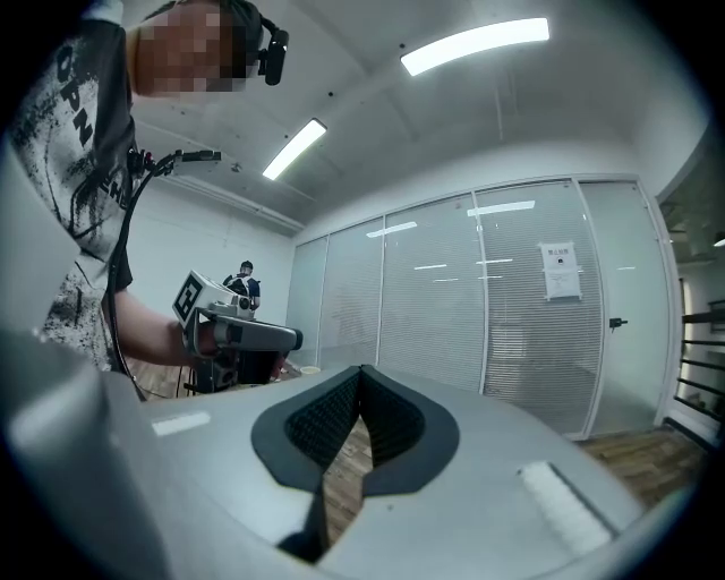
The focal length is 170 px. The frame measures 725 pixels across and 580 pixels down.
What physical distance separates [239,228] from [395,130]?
10.025ft

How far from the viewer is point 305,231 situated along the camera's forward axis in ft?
10.52

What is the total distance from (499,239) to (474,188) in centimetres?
60.5

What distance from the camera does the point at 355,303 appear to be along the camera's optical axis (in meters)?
2.14

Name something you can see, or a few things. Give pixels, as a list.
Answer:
- distant person (240, 284)

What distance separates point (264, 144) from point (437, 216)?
9.579 ft

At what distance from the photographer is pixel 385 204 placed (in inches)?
83.72

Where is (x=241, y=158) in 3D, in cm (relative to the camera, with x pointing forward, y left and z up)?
(224.9, 215.9, 224.8)

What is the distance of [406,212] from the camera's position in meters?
1.92

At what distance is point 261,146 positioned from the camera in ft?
7.03

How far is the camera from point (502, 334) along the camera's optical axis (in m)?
1.16

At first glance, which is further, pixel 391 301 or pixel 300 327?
pixel 300 327

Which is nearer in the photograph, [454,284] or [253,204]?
[454,284]

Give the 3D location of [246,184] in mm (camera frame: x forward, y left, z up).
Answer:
(2585, 2200, 1889)

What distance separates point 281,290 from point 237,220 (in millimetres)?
1581

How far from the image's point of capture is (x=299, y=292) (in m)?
2.93

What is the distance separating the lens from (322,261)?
2.69 m

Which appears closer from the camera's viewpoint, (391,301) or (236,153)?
(391,301)
